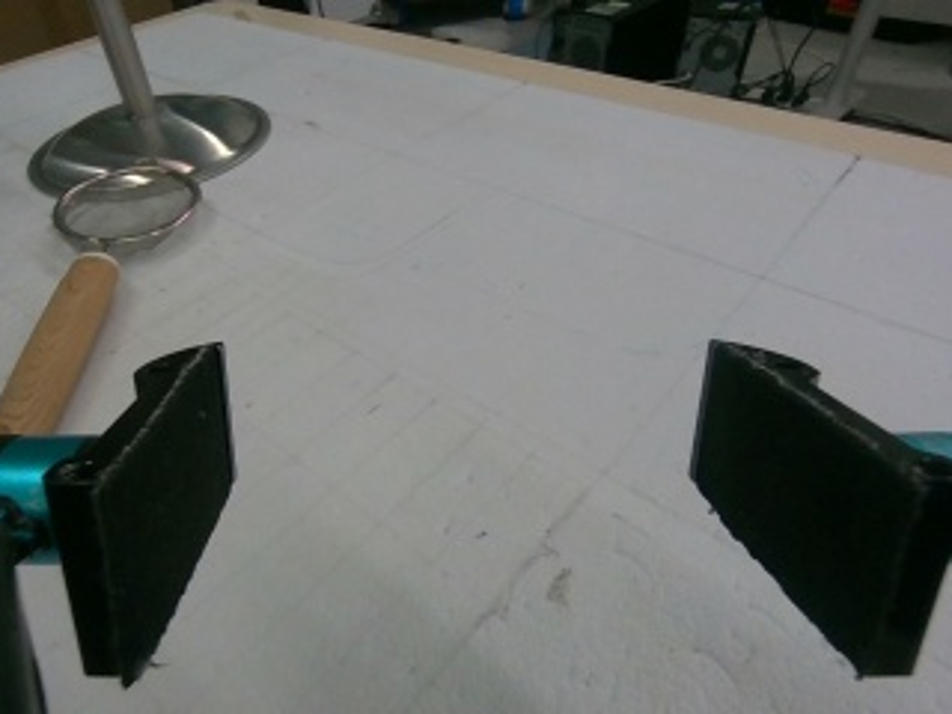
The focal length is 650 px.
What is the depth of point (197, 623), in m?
0.169
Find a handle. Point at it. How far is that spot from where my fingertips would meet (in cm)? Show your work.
Where the fingertips would meet: pixel (445, 394), depth ≈ 11.2 cm
Handle: pixel (43, 379), depth ≈ 22.3 cm
Forward = object depth - fingertip depth = 22.3 - 11.2 = 11.1 cm
Right of the fingertips ≈ -13.1 cm
Down from the fingertips ≈ 0.1 cm
Distance = √(forward² + right² + down²) = √(11.1² + (-13.1)² + 0.1²) = 17.2 cm
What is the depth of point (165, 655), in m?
0.163
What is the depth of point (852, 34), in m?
1.496
